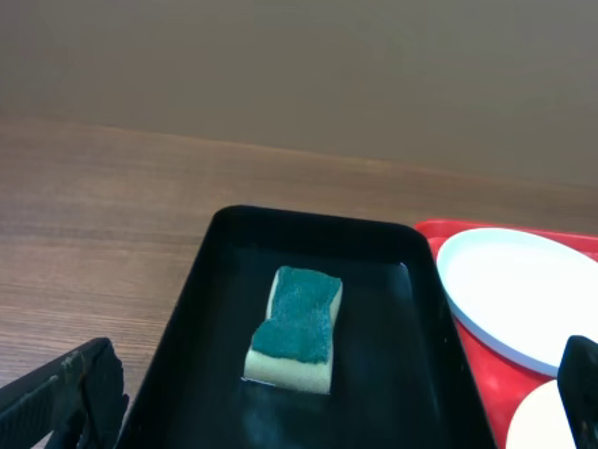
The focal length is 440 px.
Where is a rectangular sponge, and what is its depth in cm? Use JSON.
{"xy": [290, 354], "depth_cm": 27.0}
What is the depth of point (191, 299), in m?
0.300
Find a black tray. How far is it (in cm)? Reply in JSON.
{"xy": [402, 402], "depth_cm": 28.5}
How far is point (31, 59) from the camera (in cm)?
55.6
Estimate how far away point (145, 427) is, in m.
0.232
